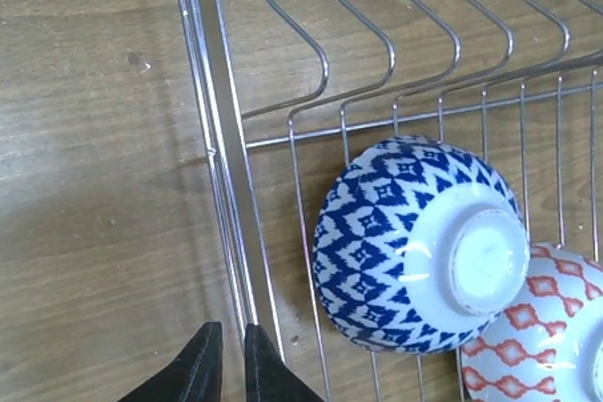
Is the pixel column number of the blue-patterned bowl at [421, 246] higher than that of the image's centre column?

yes

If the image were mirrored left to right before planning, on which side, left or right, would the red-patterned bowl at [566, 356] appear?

left

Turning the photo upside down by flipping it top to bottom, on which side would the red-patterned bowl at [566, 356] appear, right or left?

right

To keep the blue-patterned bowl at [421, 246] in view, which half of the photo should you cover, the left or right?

left

